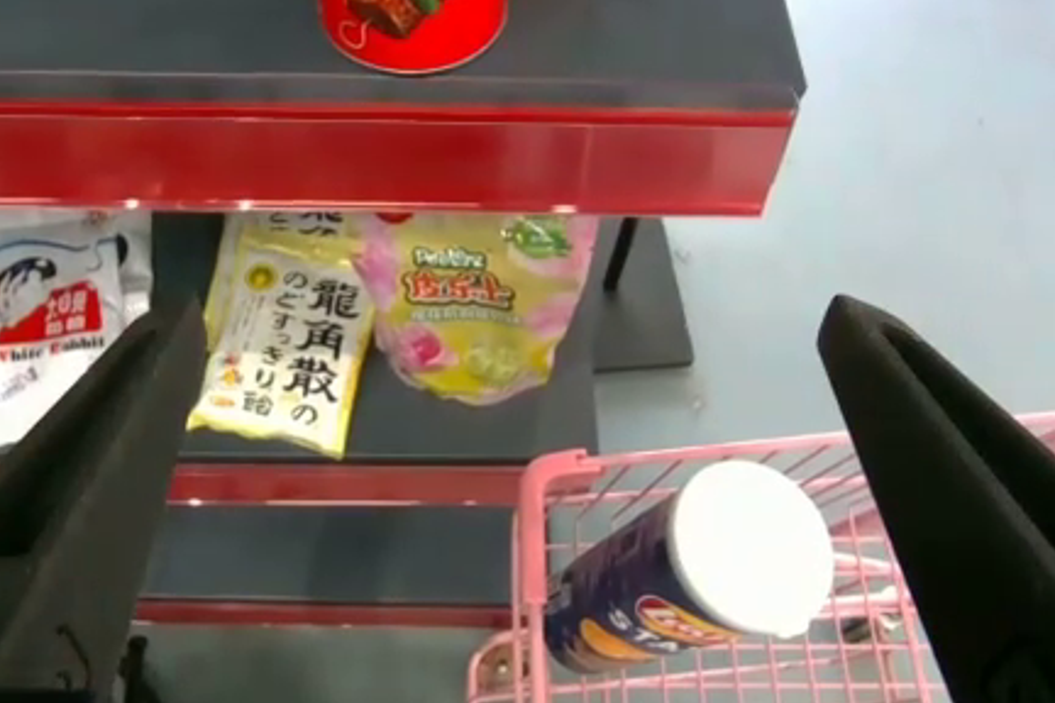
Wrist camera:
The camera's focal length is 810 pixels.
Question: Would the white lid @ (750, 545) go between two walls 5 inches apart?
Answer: yes

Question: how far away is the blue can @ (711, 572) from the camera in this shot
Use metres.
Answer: 0.308 metres

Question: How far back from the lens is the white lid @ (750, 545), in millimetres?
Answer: 313 millimetres

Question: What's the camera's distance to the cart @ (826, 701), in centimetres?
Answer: 100.4 centimetres

